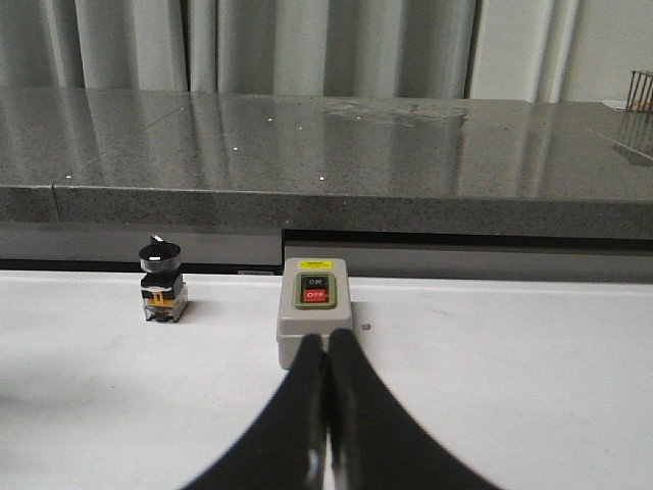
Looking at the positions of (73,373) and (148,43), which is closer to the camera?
(73,373)

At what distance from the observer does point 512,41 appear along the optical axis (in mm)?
1041

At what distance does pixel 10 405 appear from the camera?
0.35m

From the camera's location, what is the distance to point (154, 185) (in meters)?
0.49

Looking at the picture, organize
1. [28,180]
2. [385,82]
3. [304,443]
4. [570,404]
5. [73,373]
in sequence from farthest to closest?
[385,82] → [28,180] → [73,373] → [570,404] → [304,443]

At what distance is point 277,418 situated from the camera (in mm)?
78

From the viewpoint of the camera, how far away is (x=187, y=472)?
30.1 cm

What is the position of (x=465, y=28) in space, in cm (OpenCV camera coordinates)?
(28.1, -42.9, 104.6)

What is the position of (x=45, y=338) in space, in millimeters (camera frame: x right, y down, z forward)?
(-242, 88, 428)

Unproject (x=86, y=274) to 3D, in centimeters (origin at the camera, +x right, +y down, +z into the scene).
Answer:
(-26.0, 4.2, 53.6)

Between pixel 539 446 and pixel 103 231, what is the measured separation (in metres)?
0.44

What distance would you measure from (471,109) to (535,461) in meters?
0.74

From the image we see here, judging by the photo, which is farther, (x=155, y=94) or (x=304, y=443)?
(x=155, y=94)

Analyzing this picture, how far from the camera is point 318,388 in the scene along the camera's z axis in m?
0.09

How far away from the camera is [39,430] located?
1.088 ft

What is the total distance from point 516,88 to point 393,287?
2.462 feet

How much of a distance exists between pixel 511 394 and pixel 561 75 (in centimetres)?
87.9

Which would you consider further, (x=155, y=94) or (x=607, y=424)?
(x=155, y=94)

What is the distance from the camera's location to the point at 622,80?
1.04m

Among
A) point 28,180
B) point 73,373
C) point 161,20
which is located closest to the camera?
point 73,373

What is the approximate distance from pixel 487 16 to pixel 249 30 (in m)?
0.50

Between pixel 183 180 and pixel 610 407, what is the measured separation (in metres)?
0.42

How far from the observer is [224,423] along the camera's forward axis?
337 mm
